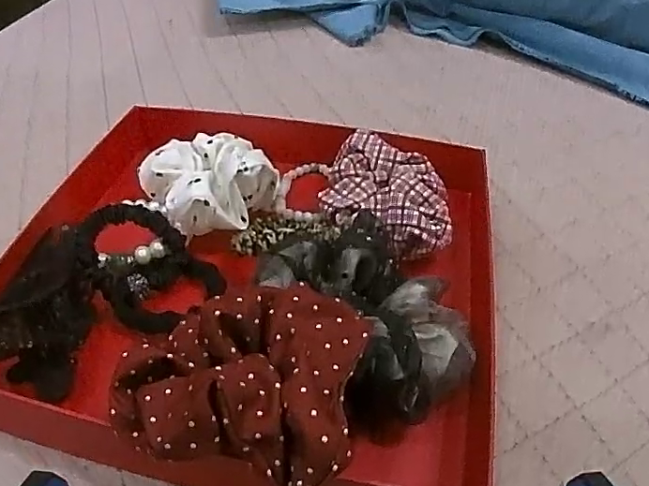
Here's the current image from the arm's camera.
> Is a small leftward camera yaw a good way to centre the white scrunchie?
Yes.
> If this photo were mirrored side-to-side, on which side of centre would the white scrunchie be: right or left?
Right.
> If the red tray at pixel (430,469) were pushed to the left in the image, would it end up nearer the photo's centre?
Yes.
